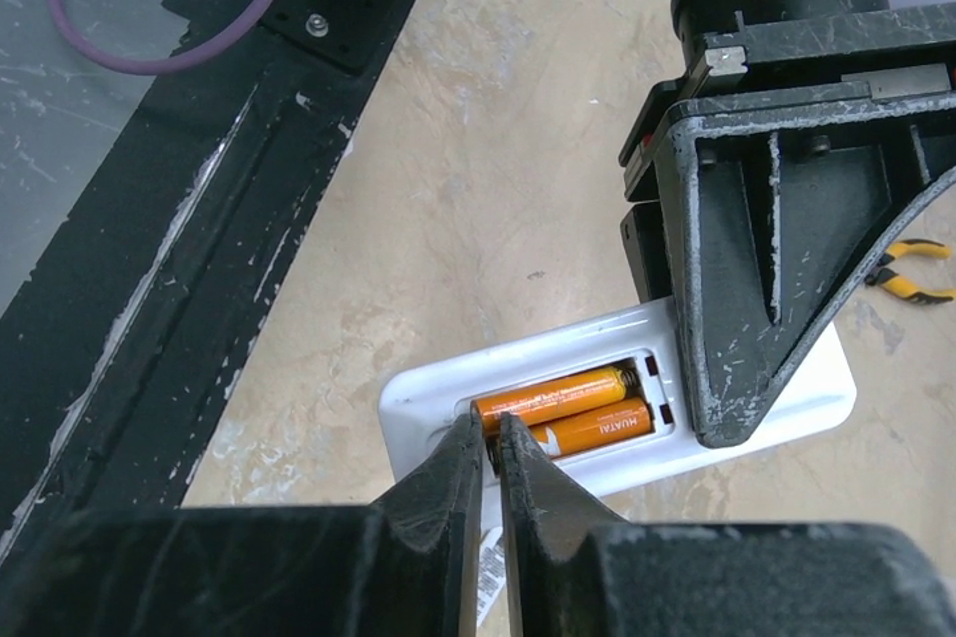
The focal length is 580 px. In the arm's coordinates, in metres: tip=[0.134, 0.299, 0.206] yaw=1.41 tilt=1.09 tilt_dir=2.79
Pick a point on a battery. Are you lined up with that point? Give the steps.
Battery: pixel (564, 397)
Going straight down, the gripper lands at: (381, 449)
Offset right in the picture ≈ 0.021 m
Offset up in the picture ≈ 0.009 m
Picture right, in the arm's axes = (cos(yaw), sin(yaw)) = (cos(1.41), sin(1.41)) = (0.160, 0.987)
Picture up, in the arm's axes = (-sin(yaw), cos(yaw)) = (-0.987, 0.160)
Move = offset right × picture right + offset up × picture up = 0.021 × (0.160, 0.987) + 0.009 × (-0.987, 0.160) = (-0.006, 0.022) m
Target = tip + move = (0.134, 0.299) + (-0.006, 0.022) = (0.128, 0.321) m
Length of the move = √((-0.006)² + 0.022²) = 0.023 m
Lined up (within 0.02 m)? 0.023 ≥ 0.02, so no
